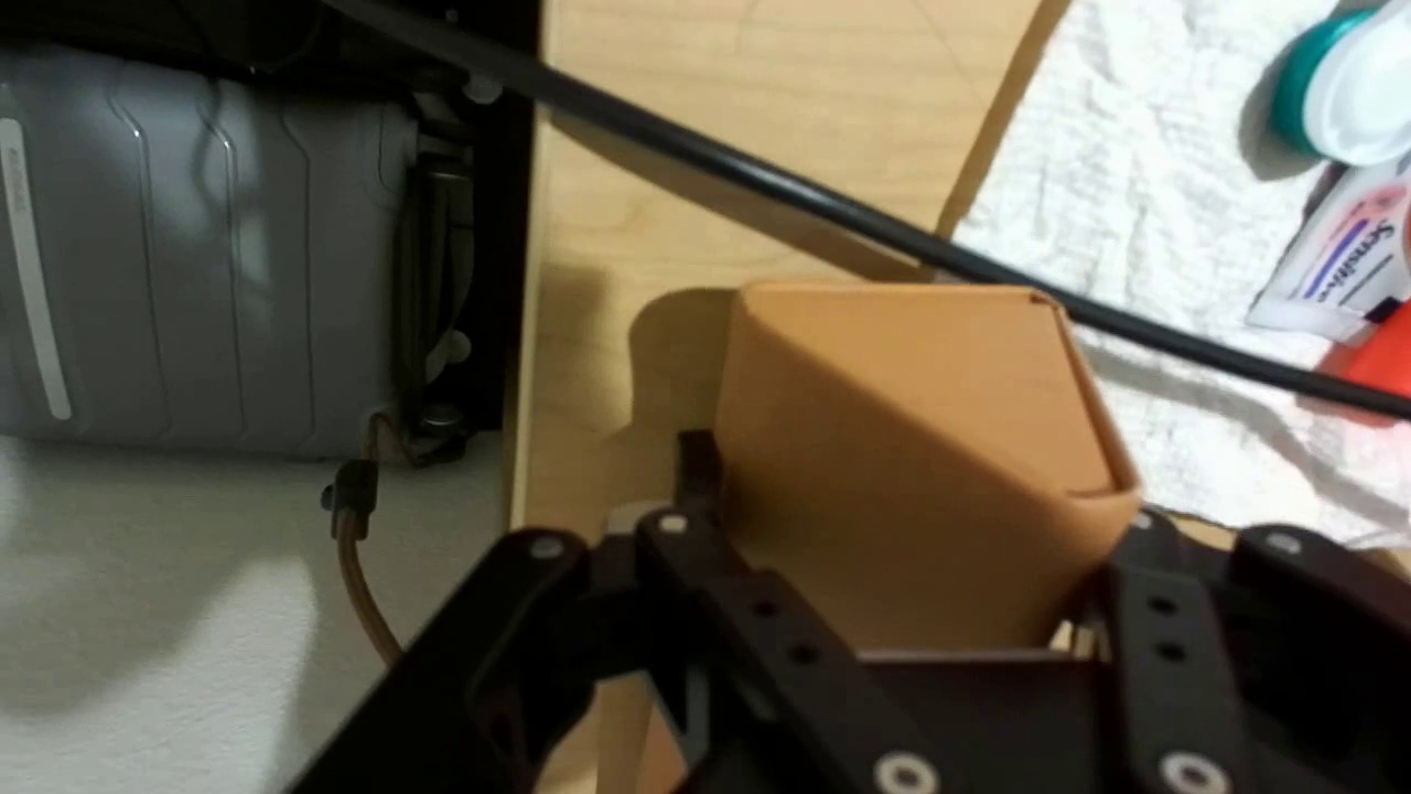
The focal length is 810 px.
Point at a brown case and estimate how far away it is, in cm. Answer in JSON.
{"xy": [922, 435], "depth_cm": 12.0}
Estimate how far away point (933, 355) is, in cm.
13.1
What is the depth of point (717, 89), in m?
0.15
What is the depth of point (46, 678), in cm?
59.7
